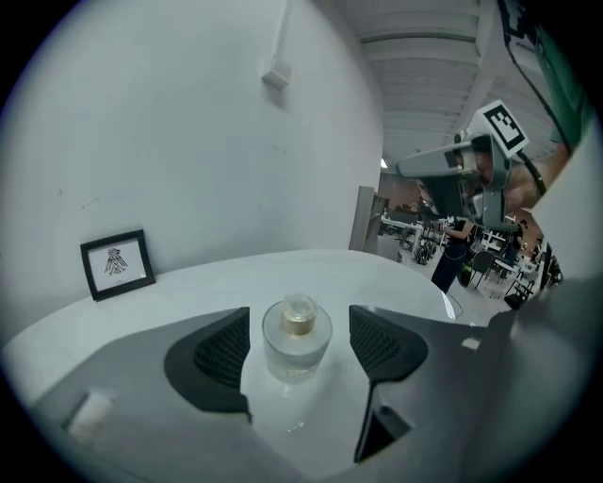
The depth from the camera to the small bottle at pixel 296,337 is 4.1 in.
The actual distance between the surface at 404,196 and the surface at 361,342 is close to 226.3 in.
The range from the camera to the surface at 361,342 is 2.9 in.
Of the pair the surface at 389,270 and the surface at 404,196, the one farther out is the surface at 404,196.
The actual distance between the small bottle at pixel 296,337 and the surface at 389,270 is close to 14.7 in.
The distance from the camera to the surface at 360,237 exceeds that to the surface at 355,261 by 34.0 in.
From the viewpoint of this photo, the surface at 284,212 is 21.3 in away.
